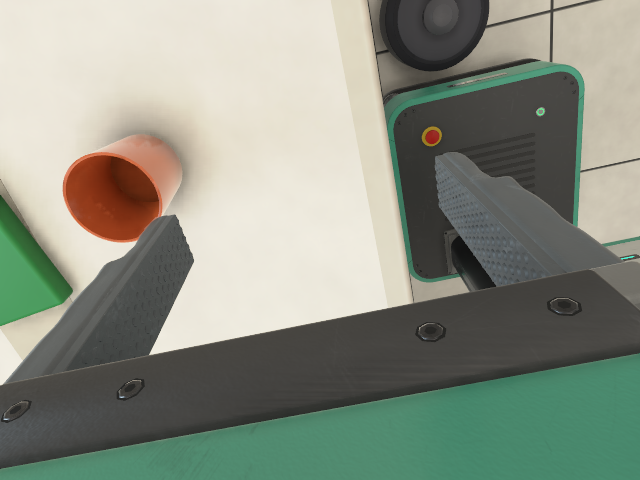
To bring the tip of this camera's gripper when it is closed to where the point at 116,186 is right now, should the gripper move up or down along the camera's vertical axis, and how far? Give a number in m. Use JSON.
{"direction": "up", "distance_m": 0.041}

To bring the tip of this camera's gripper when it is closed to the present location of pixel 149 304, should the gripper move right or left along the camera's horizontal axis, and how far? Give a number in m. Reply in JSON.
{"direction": "left", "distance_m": 0.053}

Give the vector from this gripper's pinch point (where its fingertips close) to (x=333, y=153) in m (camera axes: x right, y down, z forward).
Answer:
(0.018, -0.074, 0.246)

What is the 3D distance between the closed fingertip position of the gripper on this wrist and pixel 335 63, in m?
0.257

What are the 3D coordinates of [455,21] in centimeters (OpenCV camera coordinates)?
(32.4, -52.3, 102.9)

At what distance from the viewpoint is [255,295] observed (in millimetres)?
504

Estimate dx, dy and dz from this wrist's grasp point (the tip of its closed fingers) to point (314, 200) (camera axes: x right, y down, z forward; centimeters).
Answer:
(-0.1, -2.9, 26.8)

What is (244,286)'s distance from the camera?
19.61 inches

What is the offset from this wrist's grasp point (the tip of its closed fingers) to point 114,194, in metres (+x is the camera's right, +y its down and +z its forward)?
(-0.196, -0.032, 0.234)

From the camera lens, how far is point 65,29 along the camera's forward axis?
14.77 inches

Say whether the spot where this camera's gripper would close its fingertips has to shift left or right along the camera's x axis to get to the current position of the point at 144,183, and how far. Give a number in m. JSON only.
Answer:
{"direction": "left", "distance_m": 0.171}

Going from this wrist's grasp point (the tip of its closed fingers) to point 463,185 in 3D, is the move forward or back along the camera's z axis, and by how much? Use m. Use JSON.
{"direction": "back", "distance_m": 0.042}

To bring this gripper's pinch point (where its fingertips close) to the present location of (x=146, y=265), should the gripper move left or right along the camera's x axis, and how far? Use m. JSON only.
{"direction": "left", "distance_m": 0.055}

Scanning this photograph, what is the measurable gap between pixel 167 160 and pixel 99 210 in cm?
7.6

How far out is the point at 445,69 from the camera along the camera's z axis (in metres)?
1.207

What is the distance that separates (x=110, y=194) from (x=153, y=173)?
3.50 inches

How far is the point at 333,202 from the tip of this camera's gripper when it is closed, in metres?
0.271

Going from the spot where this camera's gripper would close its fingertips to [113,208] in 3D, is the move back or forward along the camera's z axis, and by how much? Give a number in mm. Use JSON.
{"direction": "forward", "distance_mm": 221}

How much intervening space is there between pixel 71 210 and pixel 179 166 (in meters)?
0.106

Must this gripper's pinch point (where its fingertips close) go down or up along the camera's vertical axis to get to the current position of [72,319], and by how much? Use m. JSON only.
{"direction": "down", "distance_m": 0.035}
